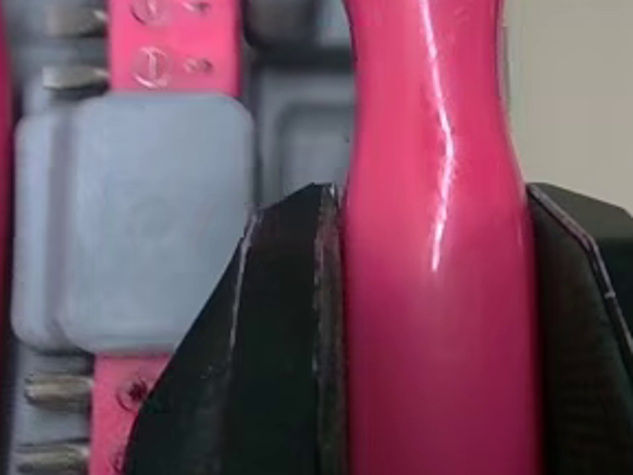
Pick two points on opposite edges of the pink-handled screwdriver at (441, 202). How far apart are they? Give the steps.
Physical size ≈ 1.9 cm
Edge pixels: (343, 205), (525, 200)
Size in the image = √((525 − 343)² + (205 − 200)²) = 182 px
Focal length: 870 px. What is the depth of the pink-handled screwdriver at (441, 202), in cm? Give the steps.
Distance = focal length × physical size / size in the image = 870 × 1.9 / 182 = 9.1 cm
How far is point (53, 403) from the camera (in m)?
0.095
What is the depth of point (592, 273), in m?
0.072
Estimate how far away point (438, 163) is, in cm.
8.8
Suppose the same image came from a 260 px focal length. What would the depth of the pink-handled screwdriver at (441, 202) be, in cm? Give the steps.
Distance = focal length × physical size / size in the image = 260 × 1.9 / 182 = 2.7 cm
